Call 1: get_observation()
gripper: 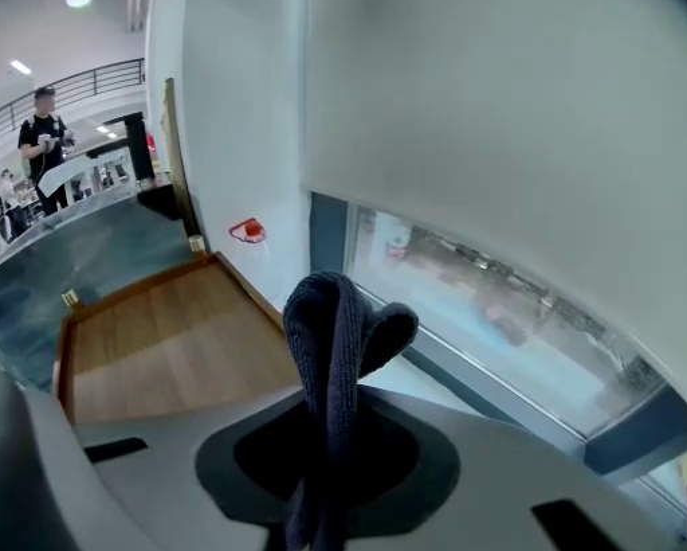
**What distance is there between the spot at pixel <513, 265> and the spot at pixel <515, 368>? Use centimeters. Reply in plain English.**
~43.9 cm

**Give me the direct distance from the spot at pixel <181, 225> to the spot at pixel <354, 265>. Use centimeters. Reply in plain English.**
Around 51.2 cm, point to point.

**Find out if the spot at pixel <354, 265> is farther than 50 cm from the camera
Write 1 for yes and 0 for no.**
1

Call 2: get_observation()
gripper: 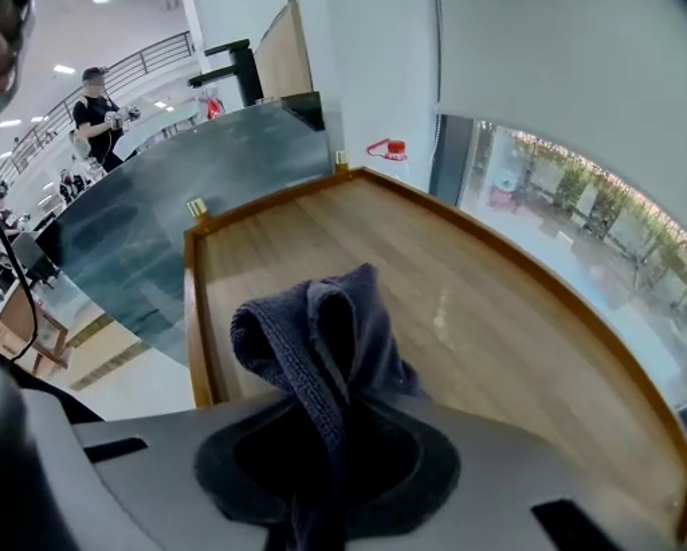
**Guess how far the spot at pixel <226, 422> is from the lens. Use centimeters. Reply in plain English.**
Estimated at 5.7 cm.

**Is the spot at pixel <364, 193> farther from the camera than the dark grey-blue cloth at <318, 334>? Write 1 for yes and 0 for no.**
1

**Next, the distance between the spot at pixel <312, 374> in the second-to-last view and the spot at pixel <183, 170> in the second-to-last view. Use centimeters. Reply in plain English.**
Approximately 46.4 cm.

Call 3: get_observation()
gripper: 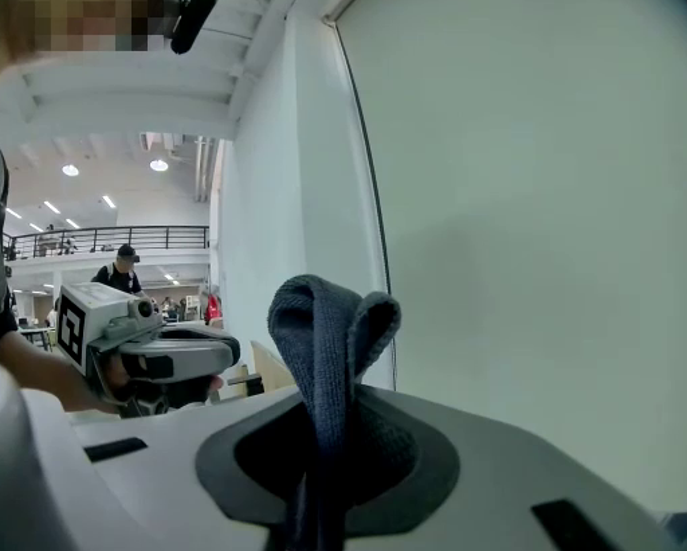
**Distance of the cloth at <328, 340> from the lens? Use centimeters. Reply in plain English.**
Depth: 8.4 cm.

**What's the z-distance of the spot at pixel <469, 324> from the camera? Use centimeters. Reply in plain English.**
I'd estimate 36.3 cm.

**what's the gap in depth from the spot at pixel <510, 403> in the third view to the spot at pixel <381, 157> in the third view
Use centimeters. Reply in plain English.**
The gap is 27.5 cm.

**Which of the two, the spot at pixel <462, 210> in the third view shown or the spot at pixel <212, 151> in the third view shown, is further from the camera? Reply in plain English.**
The spot at pixel <212, 151> in the third view shown is deeper.

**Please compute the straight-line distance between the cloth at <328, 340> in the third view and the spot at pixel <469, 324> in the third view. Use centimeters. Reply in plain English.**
Straight line: 38.9 cm.

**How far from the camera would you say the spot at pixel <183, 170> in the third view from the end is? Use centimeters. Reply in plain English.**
Depth: 31.6 cm.

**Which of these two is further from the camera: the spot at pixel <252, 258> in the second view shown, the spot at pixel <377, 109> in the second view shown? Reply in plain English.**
The spot at pixel <377, 109> in the second view shown, it's more distant.

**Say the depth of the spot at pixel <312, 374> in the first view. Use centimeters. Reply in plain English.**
Approximately 8.1 cm.

